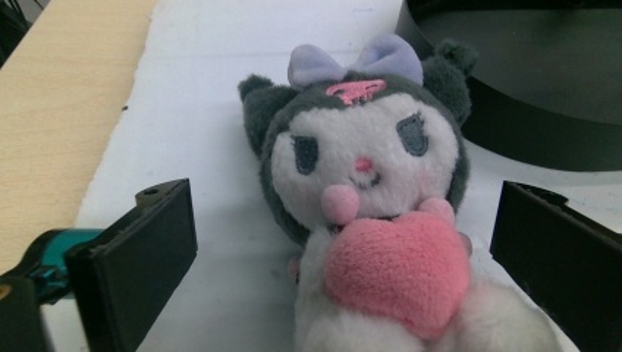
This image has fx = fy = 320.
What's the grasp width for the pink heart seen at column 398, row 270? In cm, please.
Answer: 2.6
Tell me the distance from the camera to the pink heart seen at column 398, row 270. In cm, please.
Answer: 5.9
